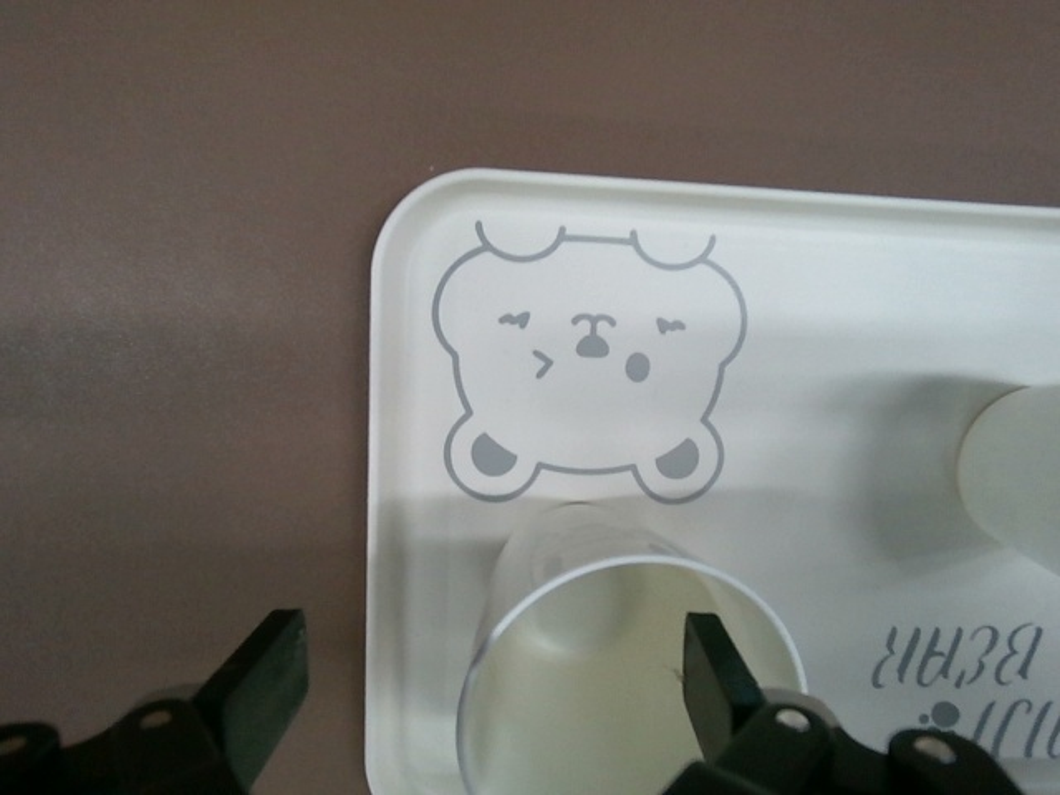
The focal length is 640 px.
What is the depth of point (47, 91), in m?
0.191
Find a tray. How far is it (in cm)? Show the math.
Location: (756, 371)
Edges: (370, 482), (953, 482)
Size in pixels = 953 - 370 = 583 px
True size: about 20.3 cm
Depth = focal length * true size / size in pixels = 640 * 20.3 / 583 = 22.3 cm
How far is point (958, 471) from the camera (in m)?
0.226
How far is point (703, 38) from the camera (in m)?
0.207
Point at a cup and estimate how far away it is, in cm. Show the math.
Location: (1011, 448)
Edges: (1008, 395), (1008, 544)
Size in pixels = 544 - 395 = 149 px
True size: about 5.0 cm
Depth = focal length * true size / size in pixels = 640 * 5.0 / 149 = 21.5 cm
